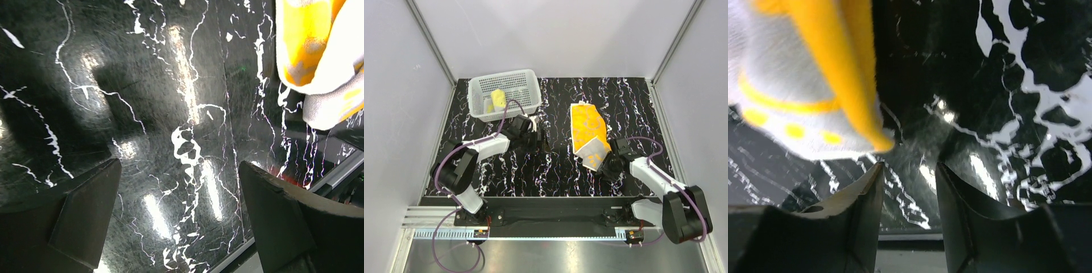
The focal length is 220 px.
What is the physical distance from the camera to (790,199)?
0.267 m

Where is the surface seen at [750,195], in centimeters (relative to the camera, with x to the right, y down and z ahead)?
(-21.7, 7.5, 29.5)

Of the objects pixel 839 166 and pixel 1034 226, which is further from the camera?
pixel 839 166

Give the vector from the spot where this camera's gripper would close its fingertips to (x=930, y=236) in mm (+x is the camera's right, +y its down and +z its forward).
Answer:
(21, 83, 84)

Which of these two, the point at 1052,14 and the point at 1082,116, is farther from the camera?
the point at 1082,116

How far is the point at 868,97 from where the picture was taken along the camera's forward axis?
0.091m

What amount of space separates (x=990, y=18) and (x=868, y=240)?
0.105 m

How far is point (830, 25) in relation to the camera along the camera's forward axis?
0.067 meters

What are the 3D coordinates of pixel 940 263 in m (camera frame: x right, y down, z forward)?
(0.033, 0.145, 0.257)

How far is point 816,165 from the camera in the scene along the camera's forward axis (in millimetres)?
200

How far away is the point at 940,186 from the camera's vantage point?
124mm

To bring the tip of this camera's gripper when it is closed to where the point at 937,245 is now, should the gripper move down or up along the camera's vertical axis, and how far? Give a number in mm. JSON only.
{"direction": "down", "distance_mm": 97}

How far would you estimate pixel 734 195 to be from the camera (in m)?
0.314

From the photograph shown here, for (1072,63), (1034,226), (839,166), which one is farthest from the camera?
(839,166)

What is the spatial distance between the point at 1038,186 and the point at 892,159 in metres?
0.099

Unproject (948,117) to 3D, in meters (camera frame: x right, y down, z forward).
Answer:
(0.020, -0.012, 0.127)

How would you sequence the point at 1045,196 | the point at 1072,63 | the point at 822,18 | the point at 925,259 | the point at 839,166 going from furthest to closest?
the point at 925,259 > the point at 839,166 > the point at 1045,196 > the point at 1072,63 > the point at 822,18

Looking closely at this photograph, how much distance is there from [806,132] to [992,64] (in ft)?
0.307

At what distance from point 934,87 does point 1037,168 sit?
79 mm

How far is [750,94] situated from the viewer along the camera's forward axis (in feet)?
0.301

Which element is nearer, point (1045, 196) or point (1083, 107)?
point (1083, 107)

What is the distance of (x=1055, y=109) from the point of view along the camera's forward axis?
0.107 meters

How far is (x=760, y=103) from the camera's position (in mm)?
94

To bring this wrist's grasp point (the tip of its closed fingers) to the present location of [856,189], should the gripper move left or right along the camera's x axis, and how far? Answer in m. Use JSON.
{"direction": "left", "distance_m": 0.022}

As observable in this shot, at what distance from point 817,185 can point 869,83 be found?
6.63 inches

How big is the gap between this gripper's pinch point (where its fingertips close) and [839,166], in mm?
73
